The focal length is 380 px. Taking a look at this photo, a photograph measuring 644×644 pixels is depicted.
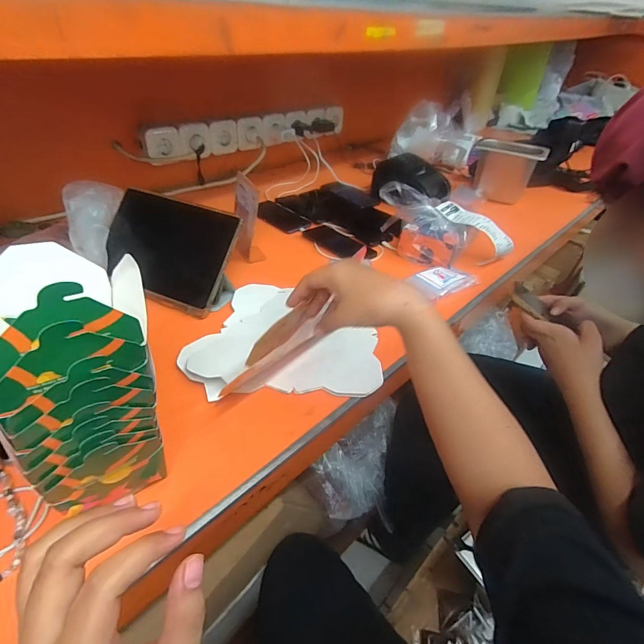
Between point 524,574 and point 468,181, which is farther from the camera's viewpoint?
point 468,181

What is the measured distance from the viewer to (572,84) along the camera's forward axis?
215.7 centimetres

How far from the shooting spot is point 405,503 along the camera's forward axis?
1083mm

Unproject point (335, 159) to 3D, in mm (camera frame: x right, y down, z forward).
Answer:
(46, -559, 1304)

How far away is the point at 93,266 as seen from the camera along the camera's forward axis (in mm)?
328

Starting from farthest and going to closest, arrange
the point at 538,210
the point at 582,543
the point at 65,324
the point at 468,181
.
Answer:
the point at 538,210, the point at 468,181, the point at 582,543, the point at 65,324

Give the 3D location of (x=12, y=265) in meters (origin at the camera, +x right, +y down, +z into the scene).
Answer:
(-0.235, -0.043, 0.287)

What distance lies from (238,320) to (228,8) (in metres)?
0.446

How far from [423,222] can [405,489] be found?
0.751 m

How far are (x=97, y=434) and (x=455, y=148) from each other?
132.2cm

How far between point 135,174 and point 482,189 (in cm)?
93.2

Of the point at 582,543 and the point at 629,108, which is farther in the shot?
the point at 629,108

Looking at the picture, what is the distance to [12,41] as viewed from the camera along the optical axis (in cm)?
39.3

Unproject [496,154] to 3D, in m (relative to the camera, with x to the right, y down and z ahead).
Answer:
(0.479, -0.459, 1.037)

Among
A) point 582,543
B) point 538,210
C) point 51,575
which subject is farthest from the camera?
point 538,210

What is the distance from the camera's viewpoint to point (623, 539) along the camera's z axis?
0.462 metres

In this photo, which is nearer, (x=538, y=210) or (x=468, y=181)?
(x=468, y=181)

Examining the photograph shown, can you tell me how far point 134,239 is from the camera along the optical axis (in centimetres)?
74.0

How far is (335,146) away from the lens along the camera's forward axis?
50.52 inches

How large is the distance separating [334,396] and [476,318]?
3.312 ft

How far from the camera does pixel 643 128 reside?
37.4cm

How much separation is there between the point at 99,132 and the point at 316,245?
1.755 ft

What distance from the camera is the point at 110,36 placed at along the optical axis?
1.498ft
